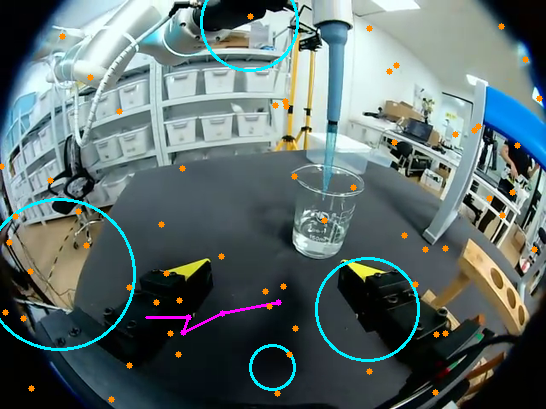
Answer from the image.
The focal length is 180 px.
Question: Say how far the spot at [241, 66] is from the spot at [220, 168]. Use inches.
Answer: 70 inches

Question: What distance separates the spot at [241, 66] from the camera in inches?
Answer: 59 inches

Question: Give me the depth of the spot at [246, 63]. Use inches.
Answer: 59 inches

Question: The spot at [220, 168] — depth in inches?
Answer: 15 inches

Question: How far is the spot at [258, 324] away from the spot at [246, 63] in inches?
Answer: 83 inches

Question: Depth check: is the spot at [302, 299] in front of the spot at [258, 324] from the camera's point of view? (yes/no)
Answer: no

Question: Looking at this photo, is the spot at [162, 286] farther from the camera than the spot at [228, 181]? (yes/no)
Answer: no

